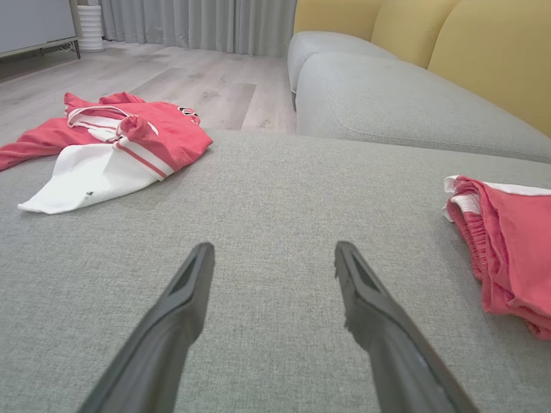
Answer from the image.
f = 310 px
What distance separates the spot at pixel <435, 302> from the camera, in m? 0.210
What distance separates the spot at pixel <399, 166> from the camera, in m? 0.381
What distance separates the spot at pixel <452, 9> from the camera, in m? 1.450
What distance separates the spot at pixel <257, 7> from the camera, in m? 3.340
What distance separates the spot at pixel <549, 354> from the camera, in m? 0.187
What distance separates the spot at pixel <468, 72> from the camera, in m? 1.203
